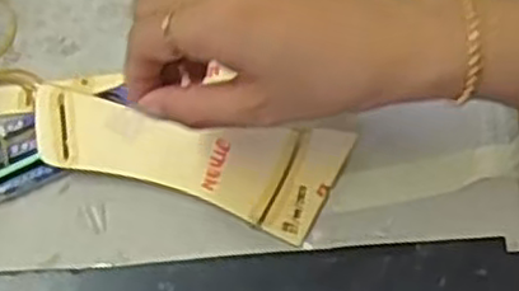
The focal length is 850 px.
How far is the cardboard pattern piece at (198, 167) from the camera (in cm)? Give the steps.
Edges: (34, 128), (338, 177)
Physical span: about 15.5 cm
Apparent span = sqrt((338 - 34)^2 + (177 - 128)^2) = 308 px
Distance = focal length * physical span / apparent span = 850 * 15.5 / 308 = 42.8 cm
